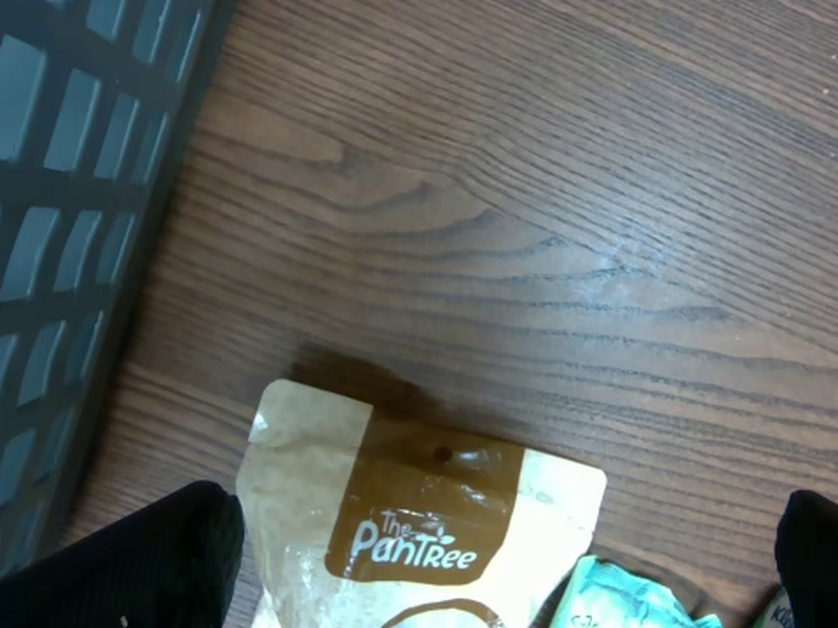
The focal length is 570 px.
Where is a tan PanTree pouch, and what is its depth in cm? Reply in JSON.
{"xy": [421, 522], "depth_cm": 22.6}
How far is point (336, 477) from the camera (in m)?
0.224
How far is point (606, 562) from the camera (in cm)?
26.8
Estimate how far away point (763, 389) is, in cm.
26.5
